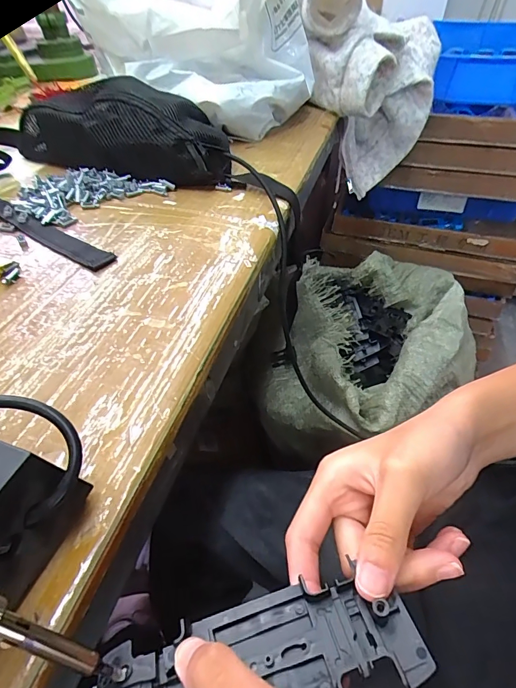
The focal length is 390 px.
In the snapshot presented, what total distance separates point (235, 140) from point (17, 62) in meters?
0.54

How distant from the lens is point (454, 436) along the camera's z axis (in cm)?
20.2

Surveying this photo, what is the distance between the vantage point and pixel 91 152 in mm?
465

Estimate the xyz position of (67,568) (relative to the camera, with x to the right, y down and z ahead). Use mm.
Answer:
(-89, 105, 184)

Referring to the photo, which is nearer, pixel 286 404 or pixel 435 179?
pixel 286 404

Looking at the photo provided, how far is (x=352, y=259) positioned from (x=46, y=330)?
85.6cm

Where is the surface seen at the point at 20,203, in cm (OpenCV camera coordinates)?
(-25.3, -15.0, 42.0)

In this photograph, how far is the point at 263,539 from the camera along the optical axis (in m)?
0.46

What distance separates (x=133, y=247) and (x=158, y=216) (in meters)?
0.07

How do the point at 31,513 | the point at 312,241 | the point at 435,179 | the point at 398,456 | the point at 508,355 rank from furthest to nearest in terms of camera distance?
the point at 508,355 → the point at 312,241 → the point at 435,179 → the point at 398,456 → the point at 31,513

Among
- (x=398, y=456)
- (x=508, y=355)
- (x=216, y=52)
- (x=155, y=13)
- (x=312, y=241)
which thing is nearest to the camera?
(x=398, y=456)

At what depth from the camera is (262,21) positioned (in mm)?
600

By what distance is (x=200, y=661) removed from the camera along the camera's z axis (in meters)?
0.14

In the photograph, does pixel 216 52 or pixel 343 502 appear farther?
pixel 216 52

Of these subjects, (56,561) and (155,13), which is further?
(155,13)

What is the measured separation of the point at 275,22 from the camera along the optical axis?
24.43 inches

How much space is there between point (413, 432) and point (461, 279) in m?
0.89

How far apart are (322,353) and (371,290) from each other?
0.24m

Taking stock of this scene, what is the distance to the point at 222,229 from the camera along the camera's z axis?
0.39 m

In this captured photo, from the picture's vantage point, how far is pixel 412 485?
18.2 centimetres

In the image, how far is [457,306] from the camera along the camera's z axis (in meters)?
0.61

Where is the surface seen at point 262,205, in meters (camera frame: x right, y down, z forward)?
(0.005, -0.153, 0.433)

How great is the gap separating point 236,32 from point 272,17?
9.6cm
